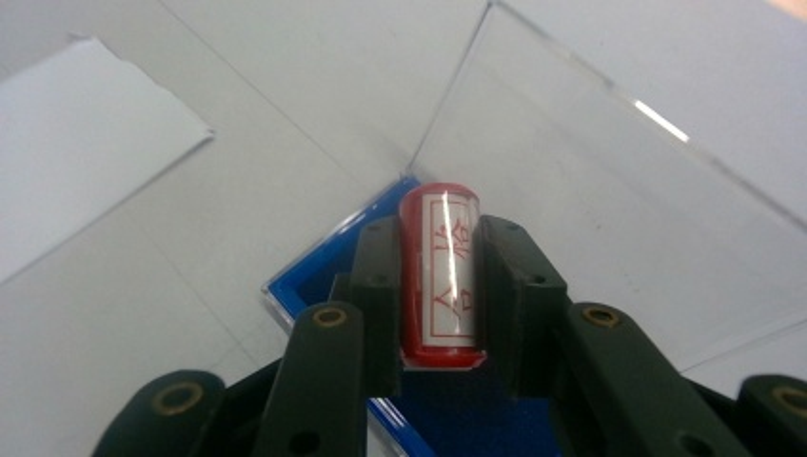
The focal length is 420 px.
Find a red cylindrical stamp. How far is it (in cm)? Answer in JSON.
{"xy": [438, 210], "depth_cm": 9.7}
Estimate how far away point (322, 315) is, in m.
0.072
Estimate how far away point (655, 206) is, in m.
0.218
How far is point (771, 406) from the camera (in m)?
0.055
